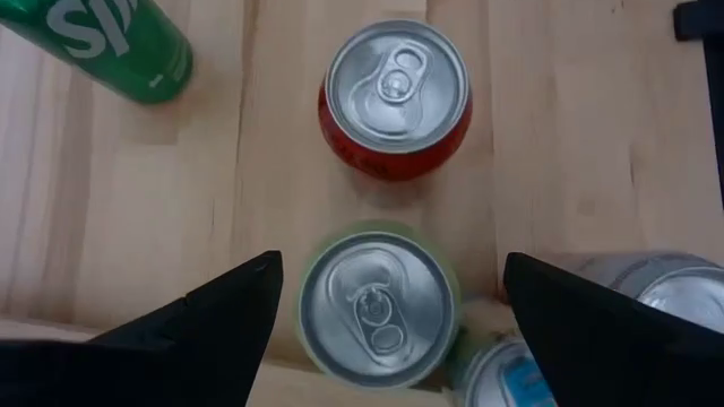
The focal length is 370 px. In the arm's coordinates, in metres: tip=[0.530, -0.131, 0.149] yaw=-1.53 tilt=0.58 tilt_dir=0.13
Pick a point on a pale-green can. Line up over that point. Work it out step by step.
Pale-green can: pixel (379, 304)
Going straight down, the gripper lands at: (397, 275)
Offset right in the image: about -0.006 m
Offset up in the image: about -0.011 m
Image right, in the arm's axes = (cos(yaw), sin(yaw)) = (cos(-1.53), sin(-1.53)) = (0.041, -0.999)
Image up, in the arm's axes = (-sin(yaw), cos(yaw)) = (0.999, 0.041)
Move = offset right * image right + offset up * image up = -0.006 * (0.041, -0.999) + (-0.011) * (0.999, 0.041) = (-0.011, 0.006) m
New position = tip + move = (0.530, -0.131) + (-0.011, 0.006) = (0.519, -0.125) m
Distance to move = sqrt((-0.011)^2 + 0.006^2) = 0.013 m
Lined up already (within 0.02 m)? 0.013 < 0.02, so yes
